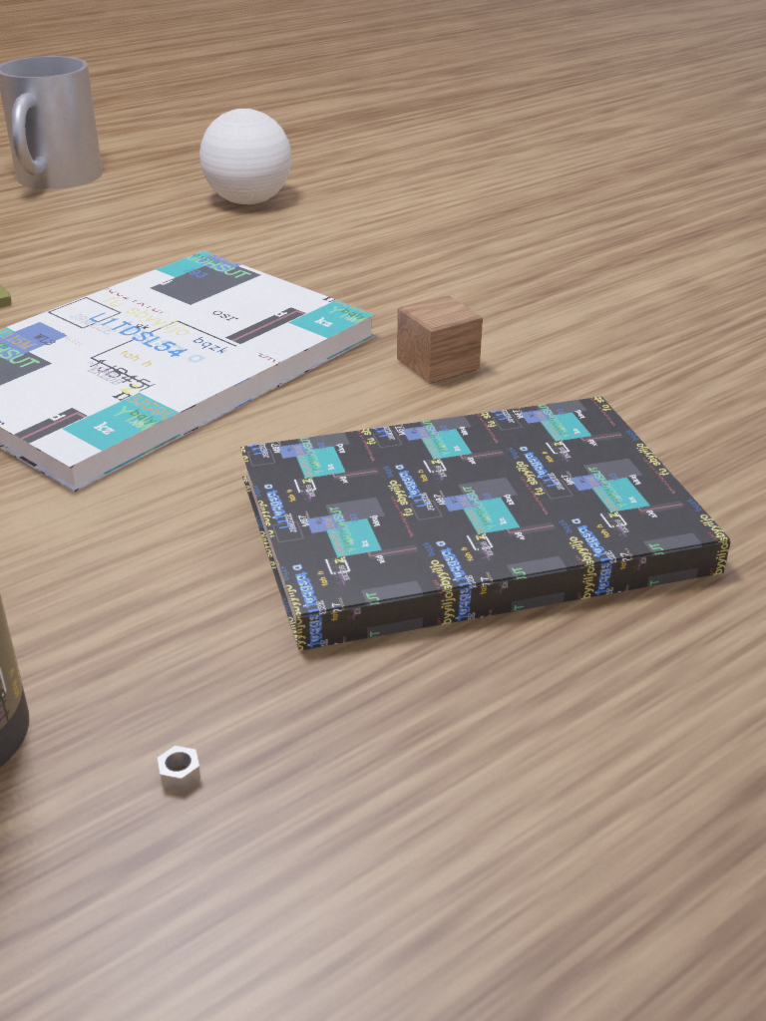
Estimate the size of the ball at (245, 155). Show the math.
True span ≈ 6.5 cm
Edges: (245, 109), (245, 203)
Apparent span = 203 - 109 = 94 px
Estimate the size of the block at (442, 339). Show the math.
True span ≈ 4.6 cm
Edges: (397, 339), (481, 339)
Apparent span = 481 - 397 = 84 px
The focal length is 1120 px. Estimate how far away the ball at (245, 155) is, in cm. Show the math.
Distance from the camera = focal length * true span / apparent span = 1120 * 6.5 / 94 = 77.4 cm
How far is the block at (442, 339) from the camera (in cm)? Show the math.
Distance from the camera = focal length * true span / apparent span = 1120 * 4.6 / 84 = 61.3 cm
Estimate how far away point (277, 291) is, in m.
0.668
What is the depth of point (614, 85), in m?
1.115
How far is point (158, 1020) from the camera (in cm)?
30.6
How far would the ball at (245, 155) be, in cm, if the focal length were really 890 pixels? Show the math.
Distance from the camera = focal length * true span / apparent span = 890 * 6.5 / 94 = 61.5 cm
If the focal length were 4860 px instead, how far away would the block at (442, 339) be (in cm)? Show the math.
Distance from the camera = focal length * true span / apparent span = 4860 * 4.6 / 84 = 266.1 cm
